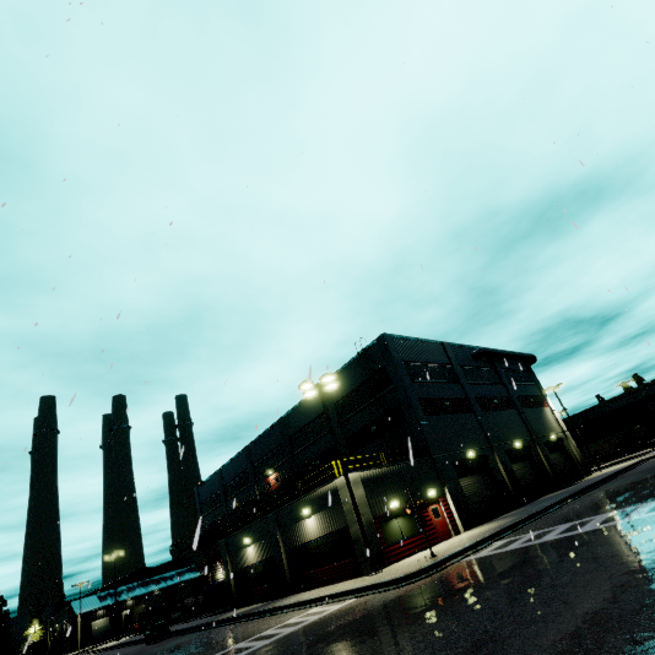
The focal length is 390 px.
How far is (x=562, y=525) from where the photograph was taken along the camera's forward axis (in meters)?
13.9

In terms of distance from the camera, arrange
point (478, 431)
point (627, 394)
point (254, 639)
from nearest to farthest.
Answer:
point (254, 639) → point (478, 431) → point (627, 394)

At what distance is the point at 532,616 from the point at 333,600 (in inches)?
483

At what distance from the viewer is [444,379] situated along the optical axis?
32.8m

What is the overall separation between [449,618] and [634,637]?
13.6 feet

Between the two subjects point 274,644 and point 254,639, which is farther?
point 254,639

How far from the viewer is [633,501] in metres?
13.6

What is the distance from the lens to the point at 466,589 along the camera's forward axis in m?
9.21

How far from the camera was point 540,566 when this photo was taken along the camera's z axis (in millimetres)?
8848

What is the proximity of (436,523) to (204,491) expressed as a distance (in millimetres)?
40016

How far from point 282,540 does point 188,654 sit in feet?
31.7

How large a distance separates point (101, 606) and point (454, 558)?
82133 mm

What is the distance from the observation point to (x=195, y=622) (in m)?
29.6

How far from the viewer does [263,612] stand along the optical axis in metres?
19.7

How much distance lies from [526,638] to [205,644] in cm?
1727

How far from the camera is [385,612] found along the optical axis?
32.5 ft

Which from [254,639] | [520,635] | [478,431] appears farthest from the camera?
[478,431]

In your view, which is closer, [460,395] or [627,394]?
[460,395]

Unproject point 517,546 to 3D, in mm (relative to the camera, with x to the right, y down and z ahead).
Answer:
(6663, 7817, 12902)

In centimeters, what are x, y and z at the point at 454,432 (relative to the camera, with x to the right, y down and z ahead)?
(978, 836, 2905)

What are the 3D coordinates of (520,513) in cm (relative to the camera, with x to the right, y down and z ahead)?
(1186, 1162, 2265)

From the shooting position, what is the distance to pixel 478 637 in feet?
18.7

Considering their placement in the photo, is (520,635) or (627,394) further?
(627,394)
